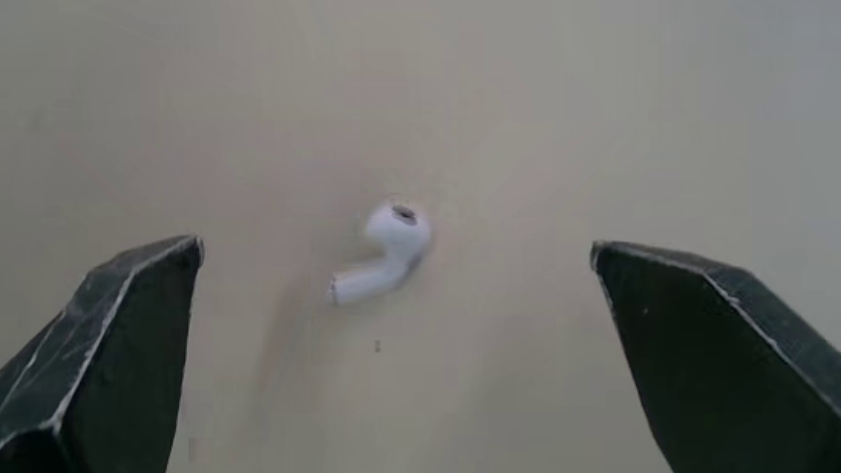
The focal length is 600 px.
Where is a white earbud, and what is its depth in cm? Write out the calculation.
Location: (399, 227)
Edges: (356, 300), (414, 208)
Span in the image = sqrt((414 - 356)**2 + (300 - 208)**2) = 109 px
True span ~ 2.9 cm
Depth = focal length * true span / span in the image = 600 * 2.9 / 109 = 16.0 cm
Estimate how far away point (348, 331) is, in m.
0.14
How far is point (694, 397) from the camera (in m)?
0.08
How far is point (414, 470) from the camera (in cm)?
12.7
